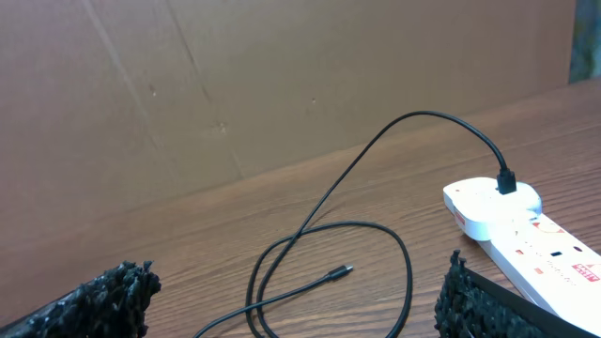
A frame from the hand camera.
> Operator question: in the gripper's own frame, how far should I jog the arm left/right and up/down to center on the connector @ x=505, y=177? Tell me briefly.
You'd move 0.189 meters right and 0.052 meters down.
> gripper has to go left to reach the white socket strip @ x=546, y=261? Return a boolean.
False
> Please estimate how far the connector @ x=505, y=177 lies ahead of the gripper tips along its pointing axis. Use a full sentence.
Along where the gripper points, the separation between its tips and the connector @ x=505, y=177 is 0.177 meters.
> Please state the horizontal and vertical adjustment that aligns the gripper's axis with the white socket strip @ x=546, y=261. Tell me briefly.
The gripper should go 0.203 meters right and 0.102 meters down.
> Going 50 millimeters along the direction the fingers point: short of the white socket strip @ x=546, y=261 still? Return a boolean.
True
